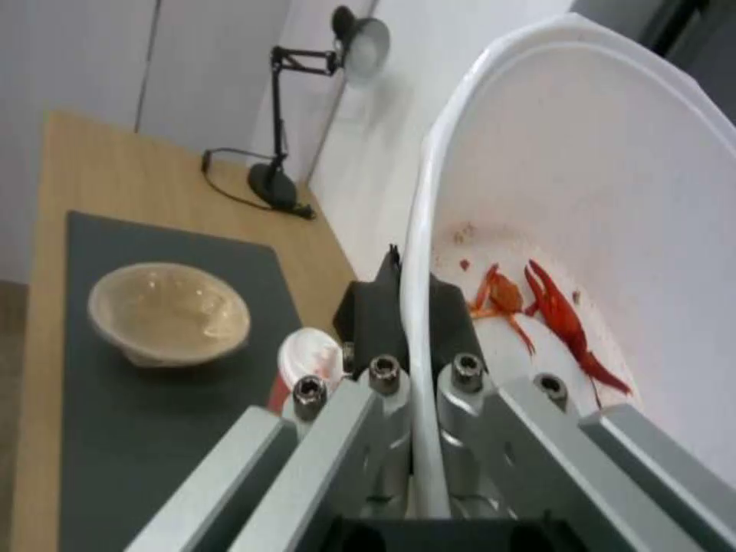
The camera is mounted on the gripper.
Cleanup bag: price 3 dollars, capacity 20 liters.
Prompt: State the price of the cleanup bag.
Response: 3 dollars

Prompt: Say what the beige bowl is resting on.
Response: A dark grey mat.

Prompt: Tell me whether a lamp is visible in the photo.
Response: Yes, there is one.

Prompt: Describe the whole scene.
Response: A metal gripper is at the rim of a large white container holding red crayfish-like pieces and small scraps. To the left, a beige bowl sits on a dark grey mat on a wooden table. A black desk lamp stands at the back of the table near a pale wall.

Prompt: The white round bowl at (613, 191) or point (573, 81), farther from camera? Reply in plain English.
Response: The white round bowl at (613, 191), I'd say.

